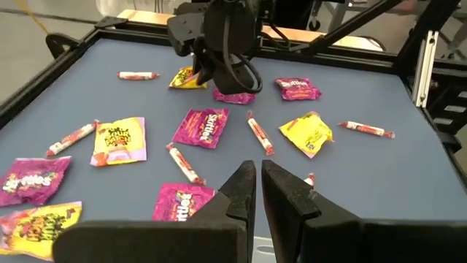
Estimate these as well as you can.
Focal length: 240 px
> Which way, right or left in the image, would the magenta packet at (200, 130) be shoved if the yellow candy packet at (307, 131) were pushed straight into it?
left
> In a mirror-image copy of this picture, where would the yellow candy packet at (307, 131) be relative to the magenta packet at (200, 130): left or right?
left
